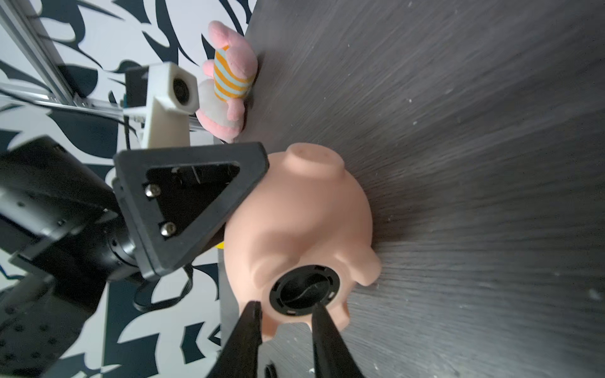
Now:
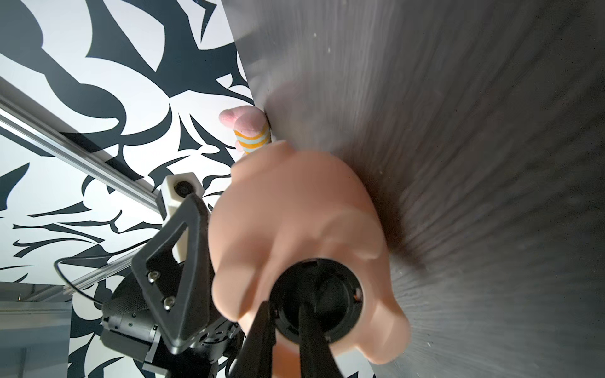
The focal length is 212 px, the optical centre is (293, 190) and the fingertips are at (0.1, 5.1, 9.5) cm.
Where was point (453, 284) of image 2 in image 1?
[393, 303]
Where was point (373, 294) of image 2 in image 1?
[340, 300]
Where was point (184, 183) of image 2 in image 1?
[181, 82]
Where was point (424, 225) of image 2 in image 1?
[401, 266]
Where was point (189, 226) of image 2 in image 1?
[240, 171]
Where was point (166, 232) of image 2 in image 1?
[197, 156]
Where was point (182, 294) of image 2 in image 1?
[195, 230]
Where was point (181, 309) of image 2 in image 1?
[185, 243]
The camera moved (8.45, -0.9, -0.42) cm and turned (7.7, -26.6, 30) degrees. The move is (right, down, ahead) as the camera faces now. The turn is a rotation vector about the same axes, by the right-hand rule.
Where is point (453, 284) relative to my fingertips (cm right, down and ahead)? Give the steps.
In image 1: (393, 303)
Lens distortion: small
With the camera's turn undone = (393, 303) rotated by (-7.7, 26.6, -30) degrees = (684, 273)
Disparity in x = 684 - 453 = 231 px
Pixels from centre = 684 - 293 = 391 px
Depth = (focal length × move right - pixels from centre × move ahead) / disparity = (212 × 8.45 - 391 × (-0.42)) / 231 = (1791.4 - (-164.22)) / 231 = 1955.62 / 231 = 8.5 cm
Right of the camera ≈ 6.4 cm
Down from the camera ≈ 3.5 cm
Offset = (right, down, depth) - fingertips = (6.4, 3.5, 8.5) - (0.1, 5.1, 9.5) = (6.3, -1.6, -1.0) cm
Between the fingers? no
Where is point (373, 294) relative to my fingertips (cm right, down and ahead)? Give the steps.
In image 1: (340, 300)
Lens distortion: small
With the camera's turn undone = (340, 300) rotated by (-7.7, 26.6, -30) degrees = (563, 296)
Disparity in x = 563 - 373 = 190 px
Pixels from centre = 563 - 293 = 270 px
Depth = (focal length × move right - pixels from centre × move ahead) / disparity = (212 × 8.45 - 270 × (-0.42)) / 190 = (1791.4 - (-113.4)) / 190 = 1904.8 / 190 = 10.0 cm
Right of the camera ≈ 3.8 cm
Down from the camera ≈ 4.6 cm
Offset = (right, down, depth) - fingertips = (3.8, 4.6, 10.0) - (0.1, 5.1, 9.5) = (3.7, -0.5, 0.5) cm
Between the fingers? maybe
